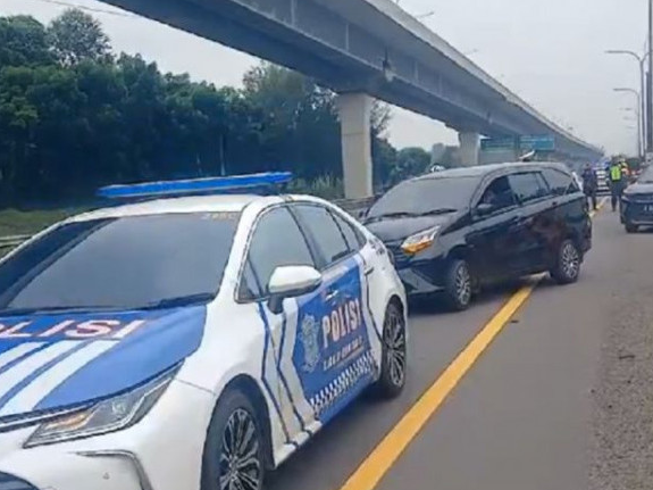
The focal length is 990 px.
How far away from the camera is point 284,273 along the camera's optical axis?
16.3ft

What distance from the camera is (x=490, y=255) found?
11771mm

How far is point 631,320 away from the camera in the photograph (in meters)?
10.0

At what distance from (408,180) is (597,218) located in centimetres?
1784

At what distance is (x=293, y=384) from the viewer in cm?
505

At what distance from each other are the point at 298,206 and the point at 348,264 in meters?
0.53

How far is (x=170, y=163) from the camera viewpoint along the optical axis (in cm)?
5603

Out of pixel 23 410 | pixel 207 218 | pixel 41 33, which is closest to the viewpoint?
pixel 23 410

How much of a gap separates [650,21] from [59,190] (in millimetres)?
31928

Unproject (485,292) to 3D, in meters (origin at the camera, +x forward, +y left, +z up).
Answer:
(12.75, -2.05, -0.62)

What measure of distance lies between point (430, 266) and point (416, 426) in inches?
185

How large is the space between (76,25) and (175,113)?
85.1ft

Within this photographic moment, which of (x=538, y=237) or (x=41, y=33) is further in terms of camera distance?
(x=41, y=33)

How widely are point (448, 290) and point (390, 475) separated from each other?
5.75 m

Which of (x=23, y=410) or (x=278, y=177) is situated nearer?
(x=23, y=410)

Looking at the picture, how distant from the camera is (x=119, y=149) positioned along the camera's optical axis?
174ft

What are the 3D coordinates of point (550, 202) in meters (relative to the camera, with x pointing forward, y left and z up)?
(13.05, -2.96, 0.56)

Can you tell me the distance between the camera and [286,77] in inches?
2889

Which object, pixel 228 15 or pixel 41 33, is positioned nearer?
pixel 228 15

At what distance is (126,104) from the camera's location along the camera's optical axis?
5335 cm

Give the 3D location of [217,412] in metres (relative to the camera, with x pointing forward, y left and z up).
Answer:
(4.14, 0.46, -0.70)

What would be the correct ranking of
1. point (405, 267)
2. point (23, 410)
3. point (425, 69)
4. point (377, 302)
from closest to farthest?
point (23, 410) → point (377, 302) → point (405, 267) → point (425, 69)

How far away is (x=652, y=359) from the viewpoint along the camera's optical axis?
315 inches
